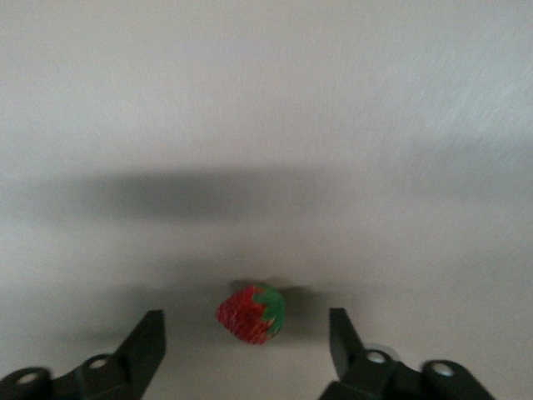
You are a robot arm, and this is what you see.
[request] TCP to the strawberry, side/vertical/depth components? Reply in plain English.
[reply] It's 0.3 cm right, 0.1 cm up and 0.3 cm forward.
